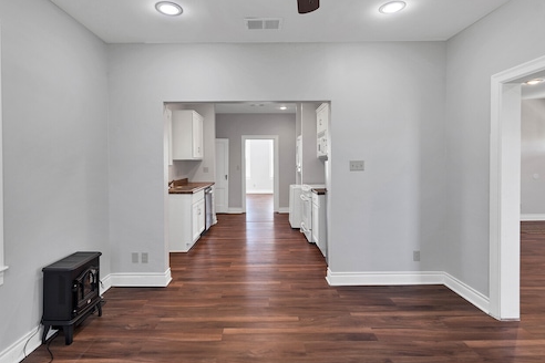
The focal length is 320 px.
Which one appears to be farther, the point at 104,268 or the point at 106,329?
the point at 104,268

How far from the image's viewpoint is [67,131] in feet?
8.79

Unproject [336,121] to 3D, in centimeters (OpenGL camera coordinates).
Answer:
(68, 66, -346)

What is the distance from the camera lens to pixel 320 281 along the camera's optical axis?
3.67 meters

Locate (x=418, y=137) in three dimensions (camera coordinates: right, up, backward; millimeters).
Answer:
(1564, 478, -3507)

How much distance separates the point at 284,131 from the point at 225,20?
617cm

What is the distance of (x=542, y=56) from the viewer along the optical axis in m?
2.32

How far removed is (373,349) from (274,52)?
9.40ft

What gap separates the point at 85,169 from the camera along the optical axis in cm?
297

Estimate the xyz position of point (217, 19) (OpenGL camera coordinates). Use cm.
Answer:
(-49, 145, -280)

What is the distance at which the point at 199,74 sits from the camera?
336 centimetres

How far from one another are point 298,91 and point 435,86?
1478mm

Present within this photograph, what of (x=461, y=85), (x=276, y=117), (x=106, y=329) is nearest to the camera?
(x=106, y=329)

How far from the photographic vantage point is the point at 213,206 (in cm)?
693

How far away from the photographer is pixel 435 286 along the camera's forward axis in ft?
11.7

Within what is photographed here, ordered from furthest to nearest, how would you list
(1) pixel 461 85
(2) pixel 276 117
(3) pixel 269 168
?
(3) pixel 269 168
(2) pixel 276 117
(1) pixel 461 85

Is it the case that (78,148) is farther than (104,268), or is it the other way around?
(104,268)

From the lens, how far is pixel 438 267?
362 cm

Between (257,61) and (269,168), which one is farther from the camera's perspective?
(269,168)

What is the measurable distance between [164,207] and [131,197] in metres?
0.37

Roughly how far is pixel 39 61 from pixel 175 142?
12.4 feet

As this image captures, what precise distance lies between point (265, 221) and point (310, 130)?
7.66 ft

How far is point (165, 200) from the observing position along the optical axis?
3520 millimetres
